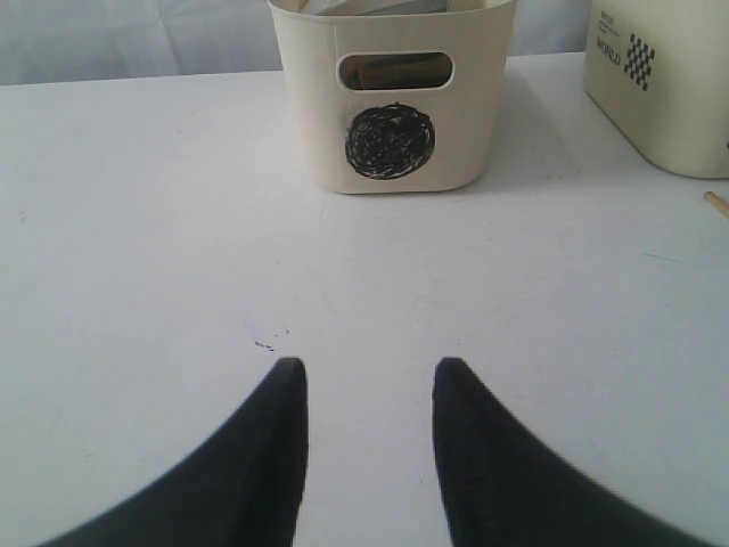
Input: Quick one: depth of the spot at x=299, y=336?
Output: 340 mm
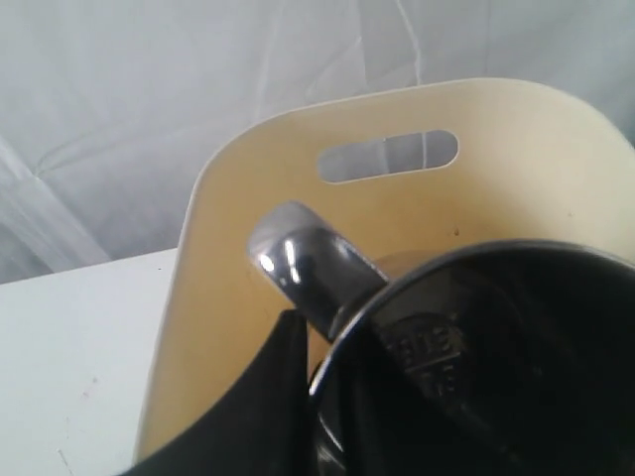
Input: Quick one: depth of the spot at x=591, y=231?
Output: 220 mm
